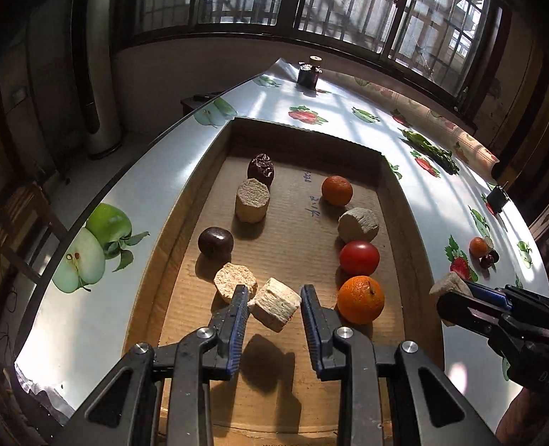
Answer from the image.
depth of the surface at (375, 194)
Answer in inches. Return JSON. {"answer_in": 9.7}
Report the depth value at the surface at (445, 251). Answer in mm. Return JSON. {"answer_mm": 211}
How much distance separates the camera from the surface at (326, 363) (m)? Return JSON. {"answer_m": 0.061}
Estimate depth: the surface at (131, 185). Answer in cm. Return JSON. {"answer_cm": 16.9}
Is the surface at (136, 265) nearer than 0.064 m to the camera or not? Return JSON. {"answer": false}
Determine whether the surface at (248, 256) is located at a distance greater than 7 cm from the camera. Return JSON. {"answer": true}
